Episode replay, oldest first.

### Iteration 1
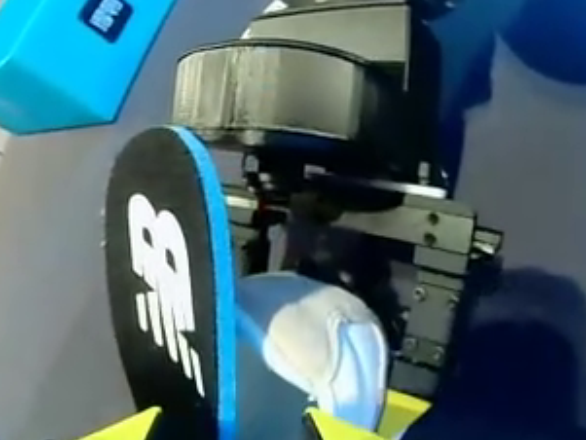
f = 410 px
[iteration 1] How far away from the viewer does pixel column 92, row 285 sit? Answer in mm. 332 millimeters from the camera.

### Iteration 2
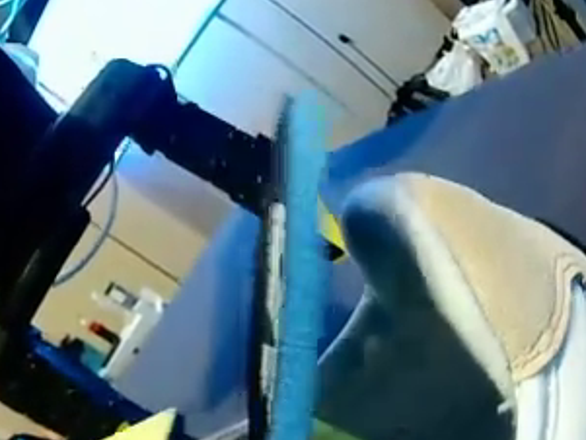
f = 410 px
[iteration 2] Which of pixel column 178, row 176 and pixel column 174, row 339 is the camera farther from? Pixel column 178, row 176, it's more distant.
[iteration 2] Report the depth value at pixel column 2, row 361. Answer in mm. It's 113 millimeters away.

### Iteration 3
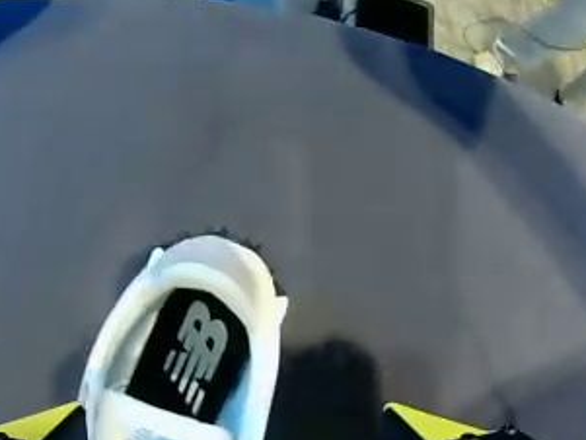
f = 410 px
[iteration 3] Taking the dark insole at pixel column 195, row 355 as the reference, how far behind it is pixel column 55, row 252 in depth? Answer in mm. It's 37 millimeters farther away.
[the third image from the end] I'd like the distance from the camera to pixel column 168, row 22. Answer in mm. Looks like 433 millimeters.
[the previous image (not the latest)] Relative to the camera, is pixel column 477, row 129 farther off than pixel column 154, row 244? no
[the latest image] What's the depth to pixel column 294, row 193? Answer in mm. I'd say 293 millimeters.
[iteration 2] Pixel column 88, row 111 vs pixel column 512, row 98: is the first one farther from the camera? no
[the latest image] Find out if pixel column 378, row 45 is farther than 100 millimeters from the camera yes
